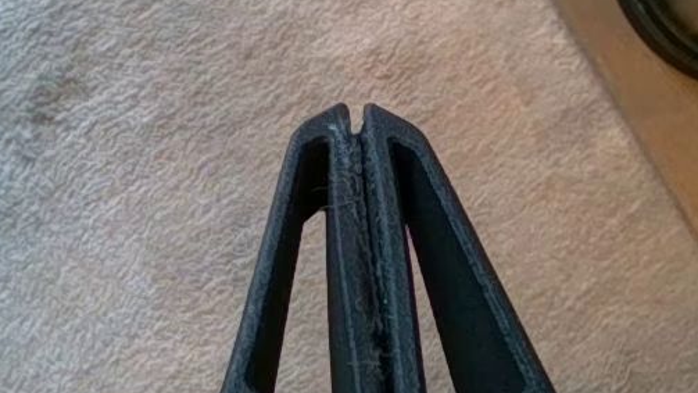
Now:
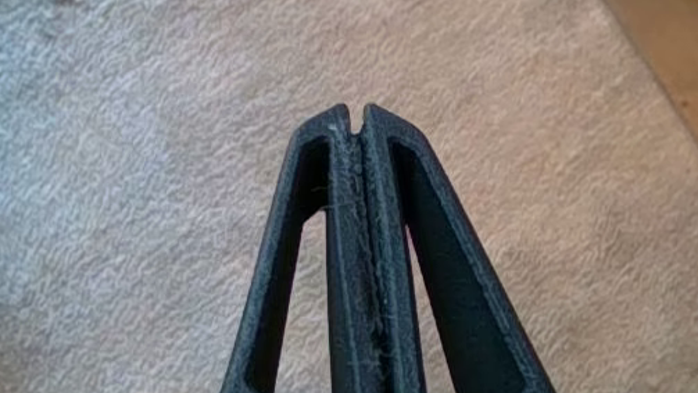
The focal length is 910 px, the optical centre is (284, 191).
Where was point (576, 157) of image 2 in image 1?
[588, 290]
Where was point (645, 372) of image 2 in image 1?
out of view
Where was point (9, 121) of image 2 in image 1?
out of view
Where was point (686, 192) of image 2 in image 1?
out of view
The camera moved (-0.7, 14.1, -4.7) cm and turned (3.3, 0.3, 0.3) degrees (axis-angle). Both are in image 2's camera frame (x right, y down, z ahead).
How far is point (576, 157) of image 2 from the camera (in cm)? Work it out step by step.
Match in image 1: (588, 290)
Lens distortion: small
Without the rotation = (588, 290) rotated by (-3.3, -0.3, -0.3) degrees = (586, 342)
Shift in y = 342 − 157 = 185 px
Pixels from centre = 342 − 191 = 151 px
Depth = (focal length × move down − pixels from centre × move ahead) / shift = (910 × 14.1 − 151 × (-4.7)) / 185 = (12831 − (-709.7)) / 185 = 13540.7 / 185 = 73.2 cm
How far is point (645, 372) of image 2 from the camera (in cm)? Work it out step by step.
Match in image 1: out of view, so can't triangulate
Depth by eye ≈ 70.4 cm
